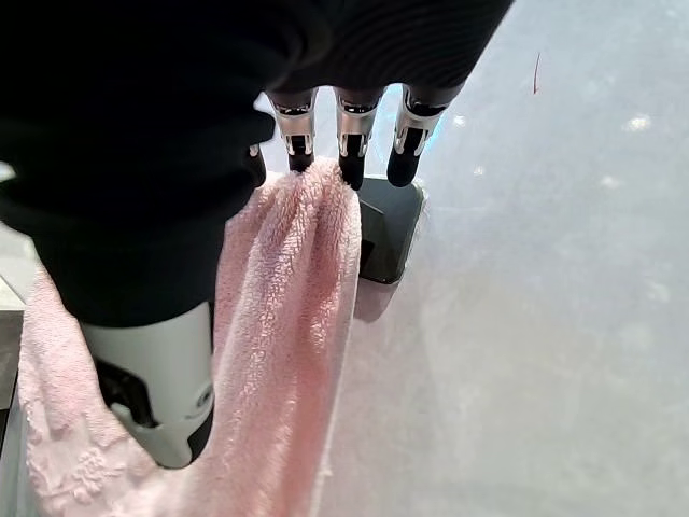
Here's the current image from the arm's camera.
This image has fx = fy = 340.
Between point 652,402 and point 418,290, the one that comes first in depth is point 652,402.
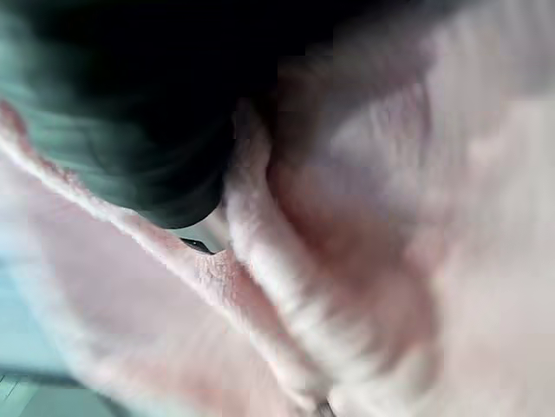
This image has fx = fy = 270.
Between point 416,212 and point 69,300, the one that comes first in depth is point 416,212.
